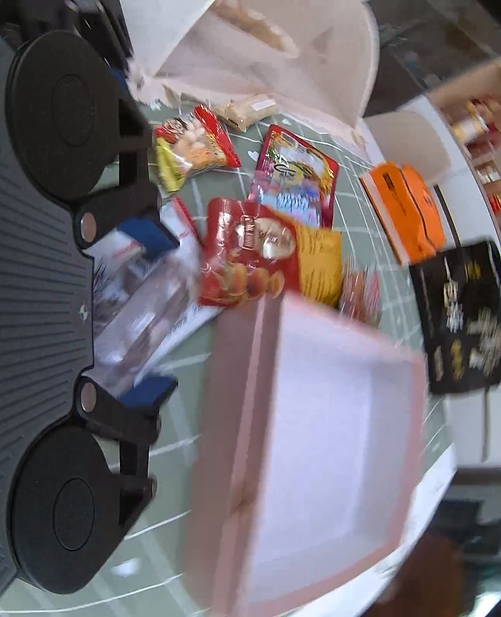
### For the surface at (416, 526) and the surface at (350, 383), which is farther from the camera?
the surface at (416, 526)

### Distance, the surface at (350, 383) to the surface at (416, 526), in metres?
0.347 m

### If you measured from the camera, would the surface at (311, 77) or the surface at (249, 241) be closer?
the surface at (249, 241)

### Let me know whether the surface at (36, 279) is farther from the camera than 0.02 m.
yes

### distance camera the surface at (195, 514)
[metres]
0.153 m

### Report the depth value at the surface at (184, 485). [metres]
0.163 m

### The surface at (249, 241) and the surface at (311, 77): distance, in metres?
0.531 m

